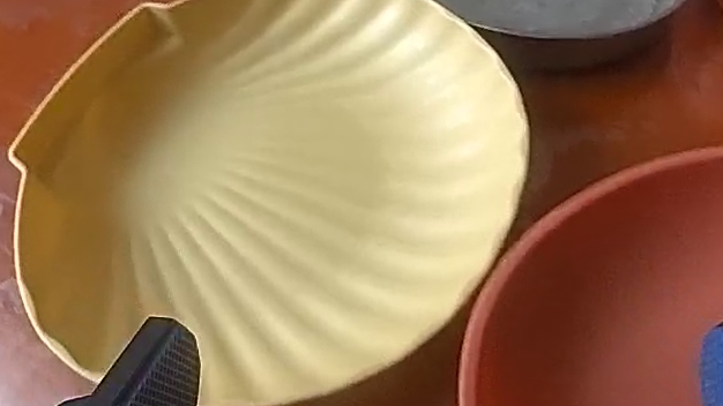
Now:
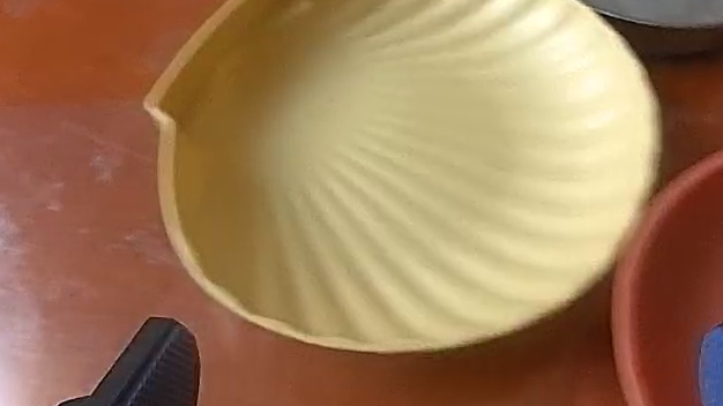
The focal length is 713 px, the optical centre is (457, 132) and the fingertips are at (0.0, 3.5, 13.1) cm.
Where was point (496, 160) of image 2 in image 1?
[361, 197]
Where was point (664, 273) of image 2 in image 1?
[533, 317]
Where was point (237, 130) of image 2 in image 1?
[102, 175]
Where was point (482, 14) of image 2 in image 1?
[357, 39]
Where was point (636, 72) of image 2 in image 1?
[513, 94]
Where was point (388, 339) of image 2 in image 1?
[229, 397]
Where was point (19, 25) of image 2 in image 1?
out of view
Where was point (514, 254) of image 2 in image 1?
[369, 300]
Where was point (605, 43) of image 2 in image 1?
[483, 63]
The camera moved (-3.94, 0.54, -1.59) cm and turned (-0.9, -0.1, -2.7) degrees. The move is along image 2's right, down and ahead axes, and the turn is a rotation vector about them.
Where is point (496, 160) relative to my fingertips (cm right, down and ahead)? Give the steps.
Same point in image 1: (361, 197)
Lens distortion: small
Corrected for the turn = (361, 197) rotated by (0.9, 0.1, 2.7) degrees = (360, 181)
Disparity in x = 360 - 496 = -136 px
Pixels from centre = 360 - 457 = -97 px
Depth = (focal length · move right - pixels from centre · move ahead) / disparity = (713 · (-3.94) - (-97) · (-1.59)) / (-136) = (-2809.22 - 154.23) / (-136) = -2963.45 / (-136) = 21.8 cm
Right of the camera = (x - centre x) · depth / focal length = (496 - 457) · 21.8 / 713 = 1.2 cm
Down from the camera = (y - centre y) · depth / focal length = (160 - 132) · 21.8 / 713 = 0.9 cm
From the fingertips = (right, down, depth) - fingertips = (1.2, 0.9, 21.8) - (0.0, 3.5, 13.1) = (1.2, -2.6, 8.7) cm
Between the fingers? no
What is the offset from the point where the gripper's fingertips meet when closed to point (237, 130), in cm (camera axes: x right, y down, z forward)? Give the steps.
Same point in image 1: (102, 175)
Lens distortion: too large to triangulate
Depth ≈ 21.4 cm
Right of the camera ≈ -6.8 cm
Down from the camera ≈ -0.1 cm
From the fingertips = (right, down, depth) - fingertips = (-6.8, -0.1, 21.4) - (0.0, 3.5, 13.1) = (-6.8, -3.6, 8.3) cm
Between the fingers? no
